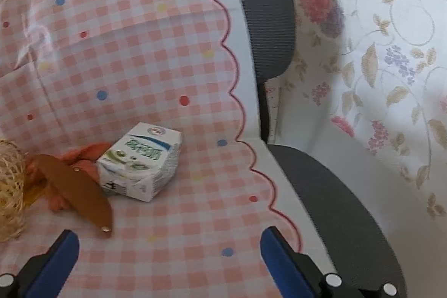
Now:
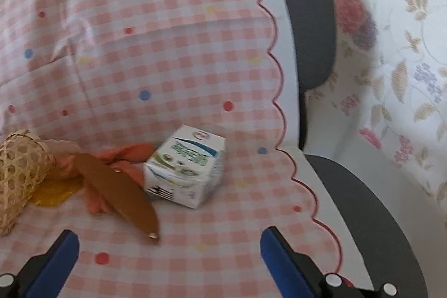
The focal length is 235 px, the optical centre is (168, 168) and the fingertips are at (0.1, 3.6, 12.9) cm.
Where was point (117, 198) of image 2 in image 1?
[76, 196]
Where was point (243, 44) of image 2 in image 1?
[195, 38]
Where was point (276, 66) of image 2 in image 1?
[231, 57]
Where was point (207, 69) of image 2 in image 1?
[160, 66]
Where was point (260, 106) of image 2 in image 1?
[216, 98]
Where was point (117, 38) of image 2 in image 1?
[73, 42]
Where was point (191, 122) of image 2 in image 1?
[148, 119]
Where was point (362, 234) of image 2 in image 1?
[335, 224]
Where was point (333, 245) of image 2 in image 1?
[291, 234]
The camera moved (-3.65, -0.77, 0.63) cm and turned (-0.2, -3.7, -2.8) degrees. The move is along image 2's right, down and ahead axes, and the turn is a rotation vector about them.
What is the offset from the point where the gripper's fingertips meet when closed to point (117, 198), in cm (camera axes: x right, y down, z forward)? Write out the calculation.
Same point in image 1: (76, 196)
Lens distortion: too large to triangulate
Estimated depth ≈ 24.9 cm
Right of the camera ≈ -5.5 cm
Down from the camera ≈ 3.3 cm
Offset = (right, down, depth) − fingertips = (-5.5, 3.3, 24.9) − (0.1, 3.6, 12.9) = (-5.6, -0.3, 12.0) cm
Would the fingertips close on that exact spot? no
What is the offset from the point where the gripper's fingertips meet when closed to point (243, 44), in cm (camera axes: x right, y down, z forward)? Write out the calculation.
Same point in image 1: (195, 38)
Lens distortion: too large to triangulate
Estimated depth ≈ 26.5 cm
Right of the camera ≈ 9.8 cm
Down from the camera ≈ -16.3 cm
Offset = (right, down, depth) − fingertips = (9.8, -16.3, 26.5) − (0.1, 3.6, 12.9) = (9.7, -19.9, 13.6) cm
Would the fingertips close on that exact spot? no
